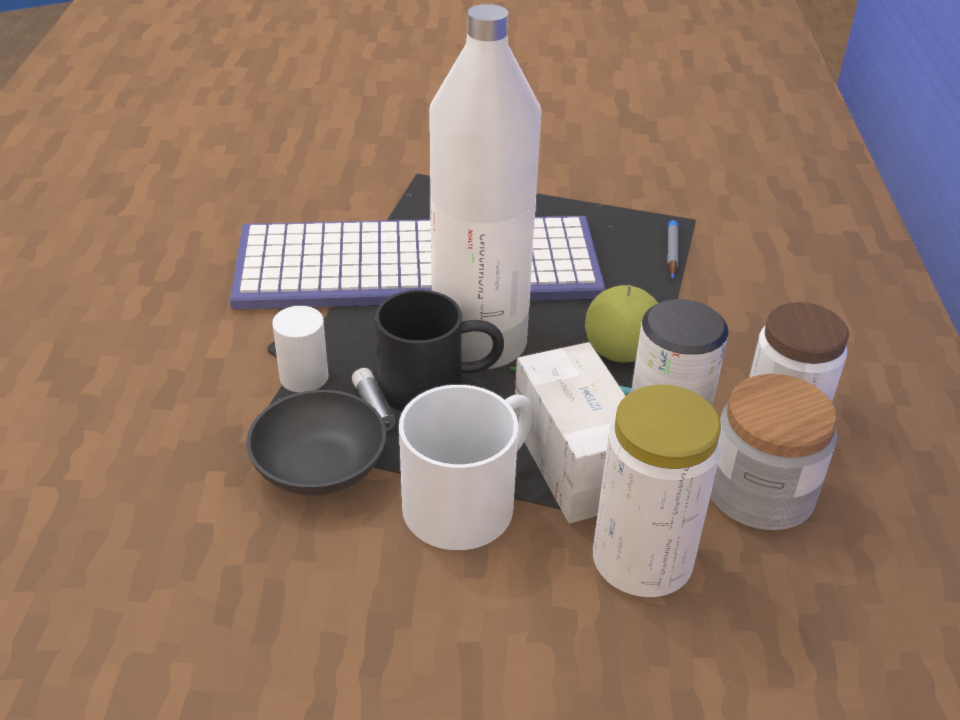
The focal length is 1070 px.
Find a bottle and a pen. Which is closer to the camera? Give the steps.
Bottle: at (485, 186), depth ≈ 83.9 cm
Pen: at (672, 247), depth ≈ 109.6 cm
Compare the depths: 83.9 < 109.6
Closer: bottle
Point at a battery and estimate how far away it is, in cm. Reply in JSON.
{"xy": [373, 395], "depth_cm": 90.5}
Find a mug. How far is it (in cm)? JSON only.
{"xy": [425, 358], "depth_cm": 87.6}
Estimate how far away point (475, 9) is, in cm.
79.6
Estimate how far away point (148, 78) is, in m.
1.385
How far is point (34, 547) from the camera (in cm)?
80.0
